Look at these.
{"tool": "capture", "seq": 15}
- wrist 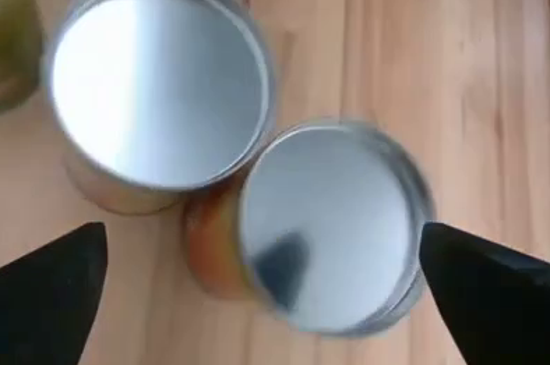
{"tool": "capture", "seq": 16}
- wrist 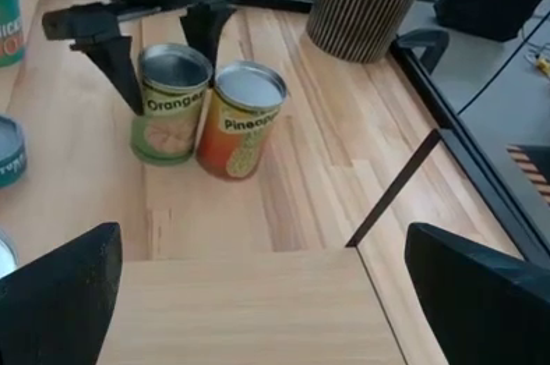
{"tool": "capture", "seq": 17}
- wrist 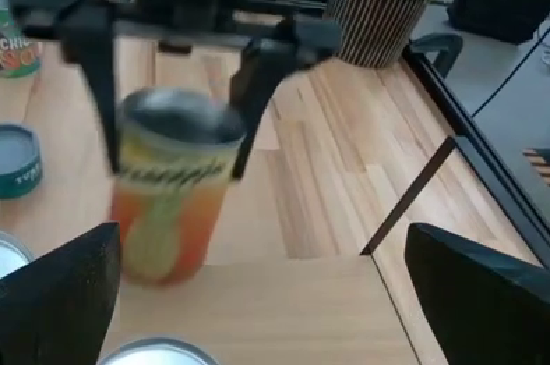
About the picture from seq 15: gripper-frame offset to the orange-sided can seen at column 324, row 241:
Right 19mm, down 17mm, forward 27mm.
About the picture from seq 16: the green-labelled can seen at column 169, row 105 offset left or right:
Left 64mm.
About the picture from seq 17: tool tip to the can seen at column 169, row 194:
143mm.
